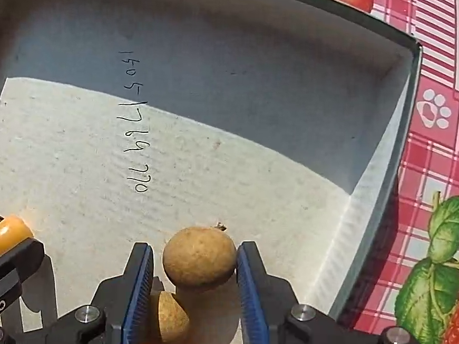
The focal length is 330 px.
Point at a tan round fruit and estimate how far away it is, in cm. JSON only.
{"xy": [199, 259], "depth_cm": 10.7}
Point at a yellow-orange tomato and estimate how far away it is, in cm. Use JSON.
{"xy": [11, 231], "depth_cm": 13.2}
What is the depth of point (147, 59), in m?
0.133
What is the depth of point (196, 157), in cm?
12.9
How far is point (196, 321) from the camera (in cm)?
13.0
